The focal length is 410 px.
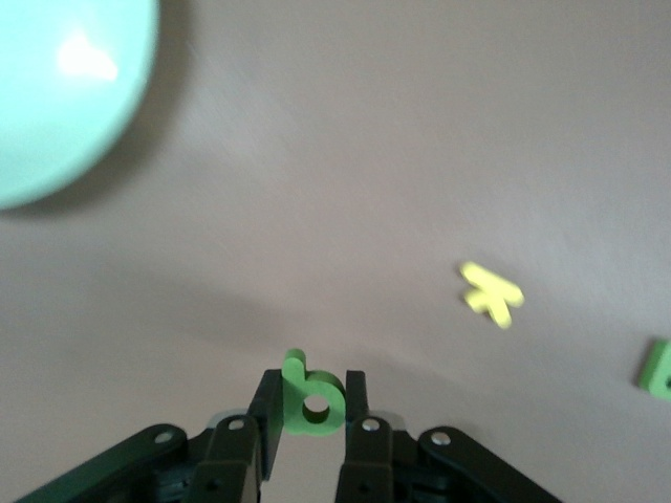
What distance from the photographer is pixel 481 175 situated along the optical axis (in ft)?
0.708

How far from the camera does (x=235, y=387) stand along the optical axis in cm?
23.2

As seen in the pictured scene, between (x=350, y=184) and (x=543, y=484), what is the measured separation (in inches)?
8.09

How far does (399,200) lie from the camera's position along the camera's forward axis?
0.218 meters

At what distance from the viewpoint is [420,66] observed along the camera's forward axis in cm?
21.1

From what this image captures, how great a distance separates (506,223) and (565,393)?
0.338 ft

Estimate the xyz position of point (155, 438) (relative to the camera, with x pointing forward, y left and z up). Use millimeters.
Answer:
(108, 49, -49)

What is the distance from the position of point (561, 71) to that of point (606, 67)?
0.90 inches

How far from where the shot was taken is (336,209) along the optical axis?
0.721ft

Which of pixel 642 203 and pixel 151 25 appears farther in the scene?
pixel 642 203

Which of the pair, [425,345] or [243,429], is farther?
[425,345]

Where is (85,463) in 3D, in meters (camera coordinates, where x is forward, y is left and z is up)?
(0.099, 0.062, -0.051)

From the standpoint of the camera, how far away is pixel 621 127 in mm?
211

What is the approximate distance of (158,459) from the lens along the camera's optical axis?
10.2cm

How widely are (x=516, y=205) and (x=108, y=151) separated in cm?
22.2

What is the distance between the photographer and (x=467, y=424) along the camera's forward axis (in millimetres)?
231

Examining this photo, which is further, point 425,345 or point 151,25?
point 425,345

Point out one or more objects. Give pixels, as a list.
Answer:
- small green letter [312, 400]
